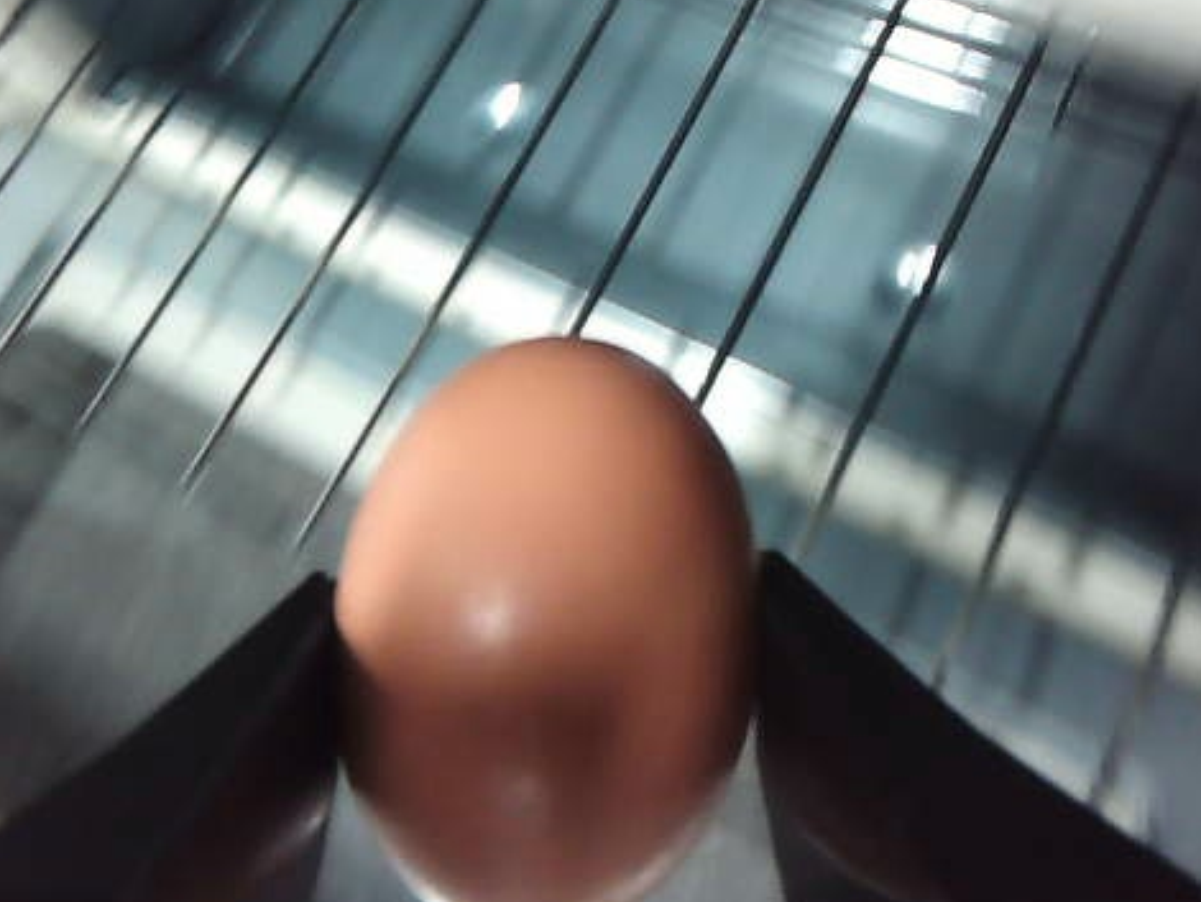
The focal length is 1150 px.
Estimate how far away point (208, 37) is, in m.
0.286
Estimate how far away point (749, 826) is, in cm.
22.2
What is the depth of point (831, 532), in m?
0.214
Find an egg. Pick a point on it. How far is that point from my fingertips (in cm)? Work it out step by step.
Where the fingertips would meet: at (550, 599), depth ≈ 12.3 cm
Egg: at (548, 596), depth ≈ 9.5 cm
Ahead = object depth − fingertip depth = 9.5 − 12.3 = -2.8 cm
Right of the fingertips ≈ 0.0 cm
Down from the fingertips ≈ -0.7 cm
Distance = √(ahead² + right² + down²) = √((-2.8)² + 0.0² + (-0.7)²) = 2.9 cm
